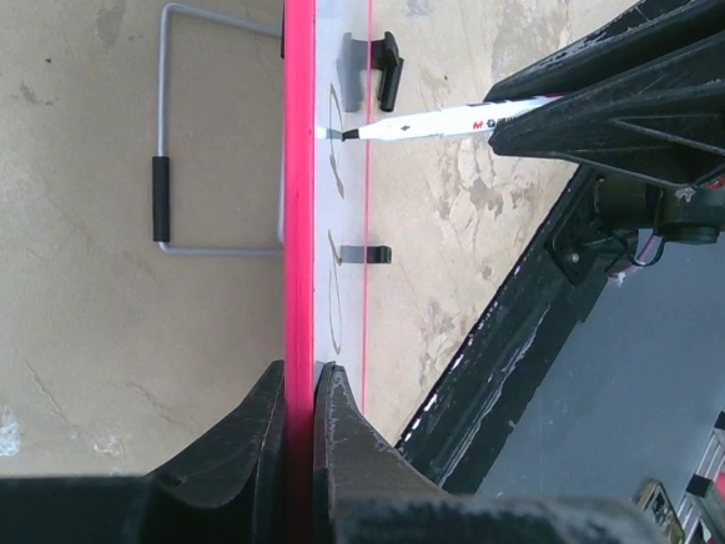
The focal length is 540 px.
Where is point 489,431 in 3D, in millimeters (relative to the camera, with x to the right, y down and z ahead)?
(125, 157, 530)

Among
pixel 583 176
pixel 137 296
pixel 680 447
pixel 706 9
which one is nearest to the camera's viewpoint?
pixel 706 9

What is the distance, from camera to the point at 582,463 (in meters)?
0.633

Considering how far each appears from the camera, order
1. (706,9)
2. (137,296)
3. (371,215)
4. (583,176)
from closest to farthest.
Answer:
(706,9) → (137,296) → (371,215) → (583,176)

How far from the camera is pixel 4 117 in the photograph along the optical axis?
11.01 inches

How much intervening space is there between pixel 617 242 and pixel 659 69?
0.485 meters

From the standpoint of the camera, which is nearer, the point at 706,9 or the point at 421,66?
the point at 706,9

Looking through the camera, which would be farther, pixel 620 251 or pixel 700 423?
pixel 700 423

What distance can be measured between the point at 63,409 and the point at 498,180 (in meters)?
0.411

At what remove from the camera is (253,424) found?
95 millimetres

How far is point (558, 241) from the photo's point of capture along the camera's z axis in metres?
0.570

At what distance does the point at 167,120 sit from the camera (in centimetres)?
33.1

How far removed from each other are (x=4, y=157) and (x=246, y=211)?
14.4 centimetres

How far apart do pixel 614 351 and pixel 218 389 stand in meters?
0.498

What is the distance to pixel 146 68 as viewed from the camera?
32.2 cm

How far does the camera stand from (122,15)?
1.024ft

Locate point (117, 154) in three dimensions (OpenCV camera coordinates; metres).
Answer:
(-0.147, -0.071, 0.315)

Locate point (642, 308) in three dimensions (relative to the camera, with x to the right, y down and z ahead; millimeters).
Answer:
(351, 47, 688)

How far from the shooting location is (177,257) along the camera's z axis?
340 mm

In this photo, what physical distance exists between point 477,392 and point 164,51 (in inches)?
15.47

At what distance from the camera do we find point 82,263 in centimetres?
30.6

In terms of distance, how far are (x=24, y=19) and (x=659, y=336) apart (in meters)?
0.754

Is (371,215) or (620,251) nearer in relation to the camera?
(371,215)
